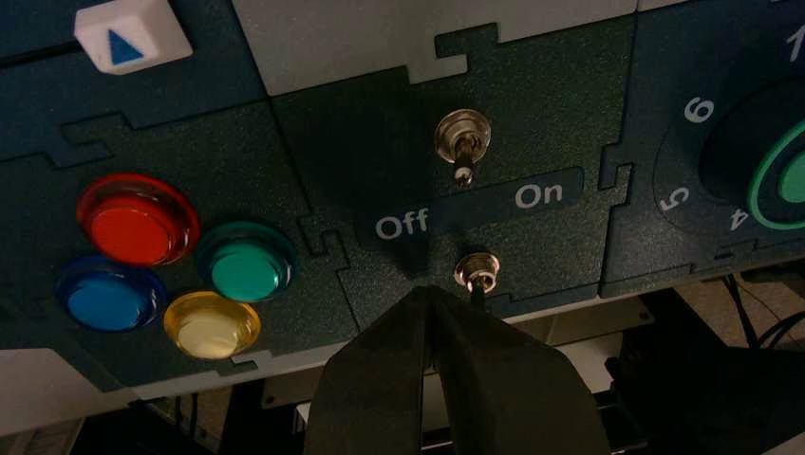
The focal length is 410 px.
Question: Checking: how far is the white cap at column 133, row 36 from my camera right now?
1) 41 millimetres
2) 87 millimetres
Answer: 2) 87 millimetres

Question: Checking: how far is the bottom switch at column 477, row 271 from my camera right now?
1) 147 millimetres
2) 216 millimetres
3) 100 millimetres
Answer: 1) 147 millimetres

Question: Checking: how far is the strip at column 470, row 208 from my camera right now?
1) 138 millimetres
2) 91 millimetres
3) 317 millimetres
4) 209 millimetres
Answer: 1) 138 millimetres

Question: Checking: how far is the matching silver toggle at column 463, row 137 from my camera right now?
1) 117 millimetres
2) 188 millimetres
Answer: 1) 117 millimetres

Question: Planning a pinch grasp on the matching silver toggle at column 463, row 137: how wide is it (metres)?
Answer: 0.016 metres

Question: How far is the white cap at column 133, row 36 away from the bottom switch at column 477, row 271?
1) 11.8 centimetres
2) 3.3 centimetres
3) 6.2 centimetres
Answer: 1) 11.8 centimetres

